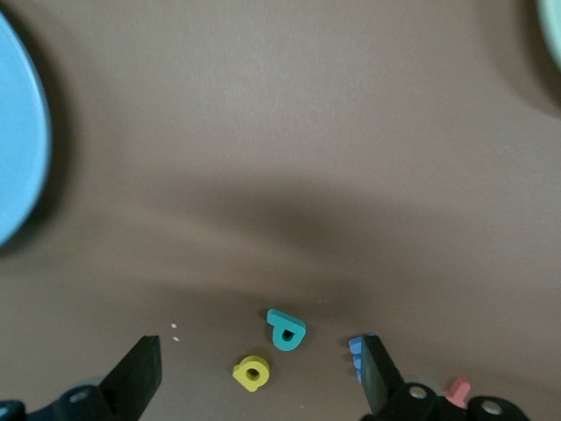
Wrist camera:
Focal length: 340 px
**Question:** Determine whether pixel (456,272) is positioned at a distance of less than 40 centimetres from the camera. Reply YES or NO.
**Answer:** YES

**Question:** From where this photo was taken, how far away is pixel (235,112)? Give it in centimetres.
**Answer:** approx. 22.9 centimetres

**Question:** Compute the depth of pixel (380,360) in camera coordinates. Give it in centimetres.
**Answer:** approx. 12.5 centimetres

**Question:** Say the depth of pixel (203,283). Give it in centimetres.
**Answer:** approx. 25.8 centimetres

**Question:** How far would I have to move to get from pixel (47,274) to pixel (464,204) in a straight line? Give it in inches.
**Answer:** approx. 12.3 inches

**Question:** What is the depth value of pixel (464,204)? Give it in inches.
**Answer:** approx. 9.6 inches

